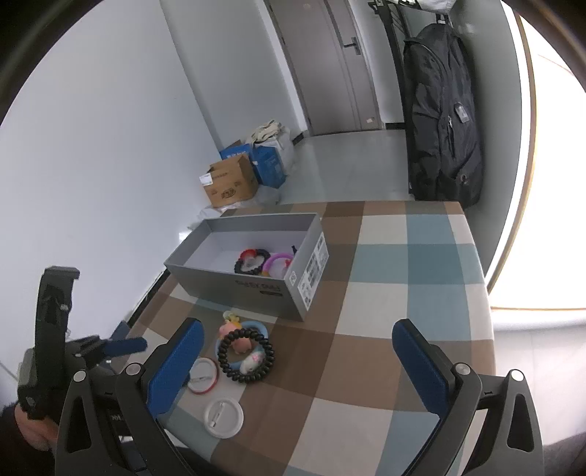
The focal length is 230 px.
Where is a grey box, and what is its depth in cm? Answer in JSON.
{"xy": [216, 283], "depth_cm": 22.5}
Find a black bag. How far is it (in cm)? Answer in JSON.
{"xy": [446, 166], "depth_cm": 35.9}
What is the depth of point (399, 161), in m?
1.383
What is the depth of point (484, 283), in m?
0.174
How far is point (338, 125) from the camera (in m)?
2.217
